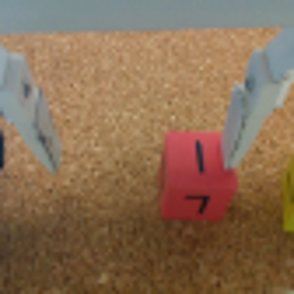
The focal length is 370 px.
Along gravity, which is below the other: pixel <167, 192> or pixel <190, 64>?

Pixel <190, 64>

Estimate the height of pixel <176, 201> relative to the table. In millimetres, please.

24 millimeters

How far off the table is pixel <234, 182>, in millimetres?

40 millimeters

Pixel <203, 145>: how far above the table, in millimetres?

42 millimeters

